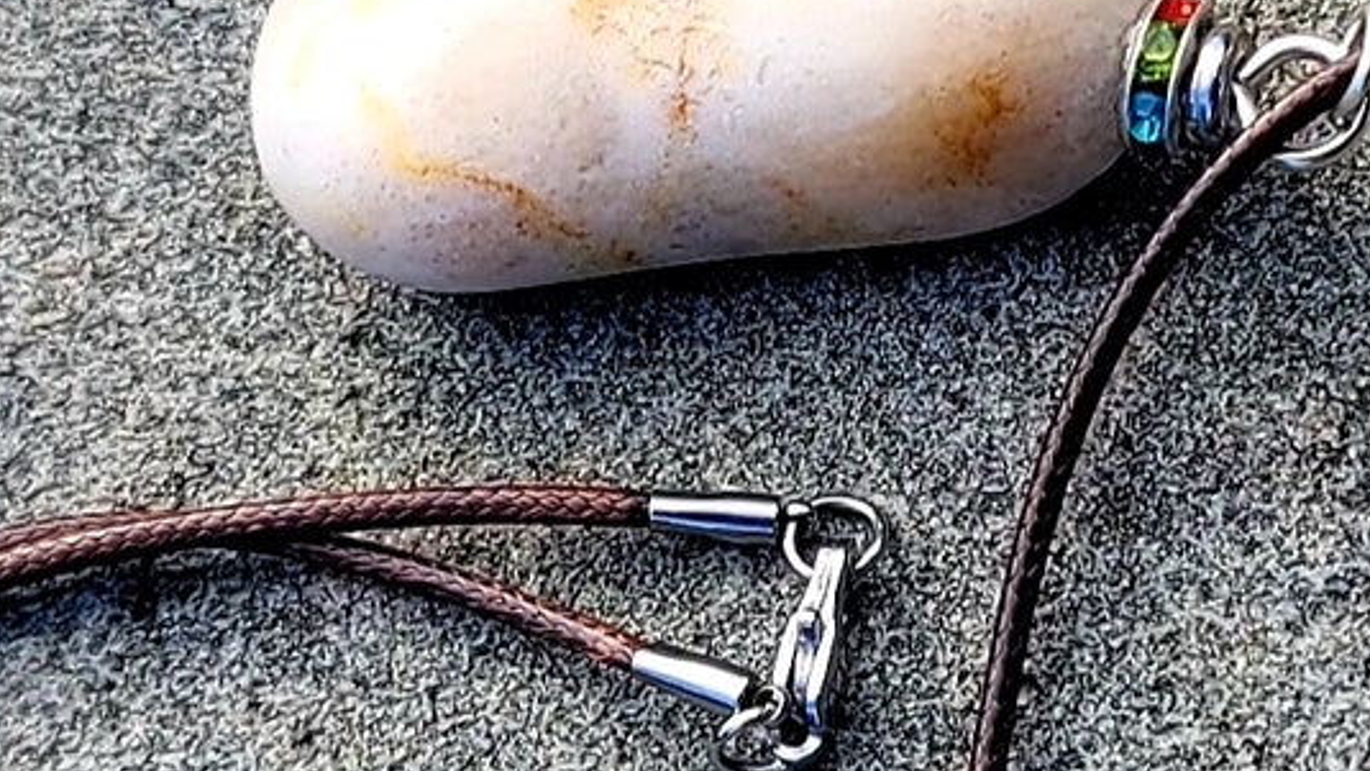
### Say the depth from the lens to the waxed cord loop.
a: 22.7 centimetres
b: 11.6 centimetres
a: 22.7 centimetres

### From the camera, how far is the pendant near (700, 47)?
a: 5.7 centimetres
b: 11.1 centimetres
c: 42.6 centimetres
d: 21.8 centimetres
d: 21.8 centimetres

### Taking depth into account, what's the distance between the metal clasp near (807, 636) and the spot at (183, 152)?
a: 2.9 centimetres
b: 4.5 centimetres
b: 4.5 centimetres

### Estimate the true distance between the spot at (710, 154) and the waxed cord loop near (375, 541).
2.5 centimetres

